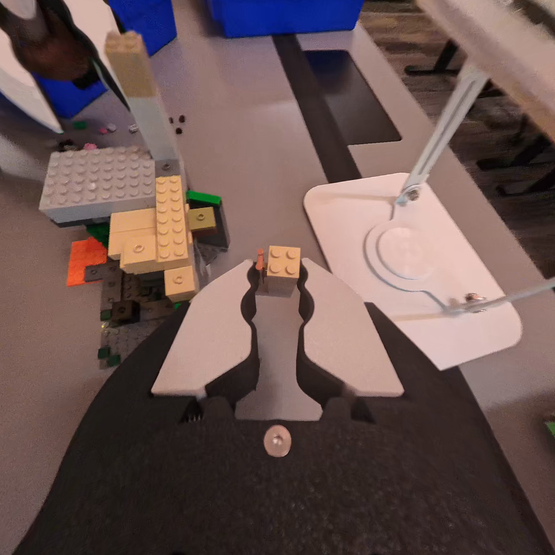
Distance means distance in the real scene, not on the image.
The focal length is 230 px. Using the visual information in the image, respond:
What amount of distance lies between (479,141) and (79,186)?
6.994 ft

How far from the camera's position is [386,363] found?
70mm

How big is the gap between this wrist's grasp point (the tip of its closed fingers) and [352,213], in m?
0.168

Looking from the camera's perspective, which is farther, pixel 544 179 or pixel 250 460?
pixel 544 179

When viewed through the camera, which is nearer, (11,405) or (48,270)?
(11,405)

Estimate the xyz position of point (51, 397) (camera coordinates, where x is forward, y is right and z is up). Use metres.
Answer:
(0.180, -0.175, -0.092)

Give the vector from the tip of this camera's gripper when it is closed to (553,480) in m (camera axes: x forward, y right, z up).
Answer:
(0.036, 0.213, -0.166)

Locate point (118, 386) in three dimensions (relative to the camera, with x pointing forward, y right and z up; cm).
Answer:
(6.4, -4.4, -3.0)

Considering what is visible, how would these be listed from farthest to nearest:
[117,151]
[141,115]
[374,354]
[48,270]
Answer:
[48,270]
[117,151]
[141,115]
[374,354]

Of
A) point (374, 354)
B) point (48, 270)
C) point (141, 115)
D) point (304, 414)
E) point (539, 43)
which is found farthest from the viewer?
point (48, 270)

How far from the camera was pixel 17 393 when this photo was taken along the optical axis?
0.179 m

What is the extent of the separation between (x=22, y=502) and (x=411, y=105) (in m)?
0.619

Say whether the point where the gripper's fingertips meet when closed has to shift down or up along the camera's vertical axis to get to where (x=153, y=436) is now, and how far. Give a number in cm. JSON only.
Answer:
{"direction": "down", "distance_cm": 4.5}

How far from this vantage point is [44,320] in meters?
0.203

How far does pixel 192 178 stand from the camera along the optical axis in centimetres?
28.2

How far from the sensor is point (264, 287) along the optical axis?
0.453 ft

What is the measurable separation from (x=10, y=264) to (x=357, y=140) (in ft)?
1.396

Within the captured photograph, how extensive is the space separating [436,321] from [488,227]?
157mm

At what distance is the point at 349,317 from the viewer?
0.285 ft

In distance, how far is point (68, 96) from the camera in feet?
0.961

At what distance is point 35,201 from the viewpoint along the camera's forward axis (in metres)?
0.252

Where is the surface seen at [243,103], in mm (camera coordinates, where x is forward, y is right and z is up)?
(349, -51, 260)

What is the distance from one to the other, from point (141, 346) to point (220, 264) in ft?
0.543

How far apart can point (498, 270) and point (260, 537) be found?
33.4 cm

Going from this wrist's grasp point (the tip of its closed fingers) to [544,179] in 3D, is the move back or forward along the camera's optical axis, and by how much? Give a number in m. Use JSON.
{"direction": "forward", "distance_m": 1.152}

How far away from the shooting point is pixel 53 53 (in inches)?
7.56

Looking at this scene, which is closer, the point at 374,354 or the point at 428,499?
the point at 428,499
